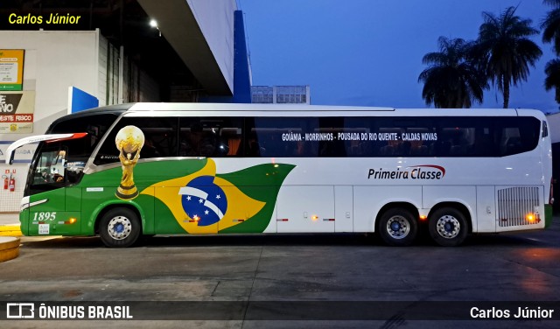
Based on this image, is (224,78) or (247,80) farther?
(247,80)

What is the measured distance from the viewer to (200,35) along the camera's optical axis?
16.0 m

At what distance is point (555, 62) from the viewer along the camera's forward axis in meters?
28.6

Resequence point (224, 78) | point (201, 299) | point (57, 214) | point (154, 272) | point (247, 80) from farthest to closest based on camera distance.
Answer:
point (247, 80) → point (224, 78) → point (57, 214) → point (154, 272) → point (201, 299)

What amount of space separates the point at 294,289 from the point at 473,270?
3636 mm

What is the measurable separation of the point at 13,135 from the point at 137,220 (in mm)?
9277

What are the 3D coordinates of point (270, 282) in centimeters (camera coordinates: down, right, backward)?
(194, -15, -709)

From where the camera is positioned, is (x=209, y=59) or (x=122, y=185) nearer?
(x=122, y=185)

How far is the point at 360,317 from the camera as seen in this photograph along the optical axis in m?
5.29

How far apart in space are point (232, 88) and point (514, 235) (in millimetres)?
18807

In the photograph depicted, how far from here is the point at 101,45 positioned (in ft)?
57.7

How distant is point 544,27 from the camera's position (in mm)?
27609

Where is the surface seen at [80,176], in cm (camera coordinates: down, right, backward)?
(28, -477, -1025)

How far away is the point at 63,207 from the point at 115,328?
623 centimetres

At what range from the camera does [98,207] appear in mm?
10273

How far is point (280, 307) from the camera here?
18.6ft

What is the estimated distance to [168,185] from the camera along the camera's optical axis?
34.2ft

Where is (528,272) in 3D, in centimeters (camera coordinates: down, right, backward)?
(196, 452, -780)

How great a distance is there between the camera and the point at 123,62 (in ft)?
67.7

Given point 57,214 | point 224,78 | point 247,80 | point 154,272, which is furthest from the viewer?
point 247,80

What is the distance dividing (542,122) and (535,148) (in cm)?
72

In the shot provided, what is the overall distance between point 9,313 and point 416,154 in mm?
8841

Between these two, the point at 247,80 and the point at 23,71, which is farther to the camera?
the point at 247,80
